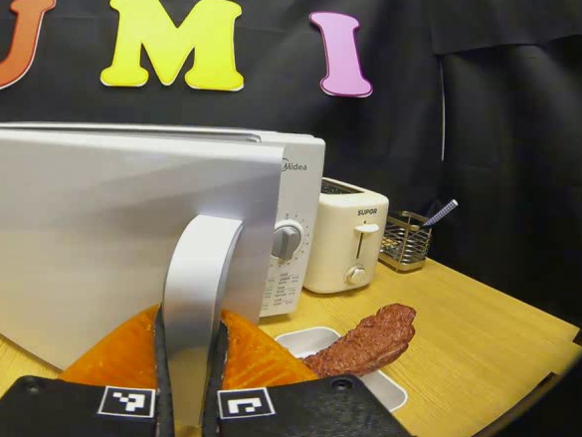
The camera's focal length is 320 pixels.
1. Say the depth of the spot at (241, 84). Report lengths in m. Digits only.
0.703
2. Is it the spot at (430, 225) or the spot at (276, 122) that's farther from the camera?
spot at (276, 122)
3. Determine whether the spot at (153, 96) is located at a distance greater than 1.1 m from the camera. (Y/N)
N
4. How much more depth does the spot at (404, 254) have than the spot at (344, 196), in m? Digits only.
0.117
5. Find the real distance, not the image one, between the spot at (435, 4) and the spot at (404, 254). Report lengths in m. Digits only.
0.982
6. Quick one: depth of the spot at (435, 4), in m? Digits only.
0.810
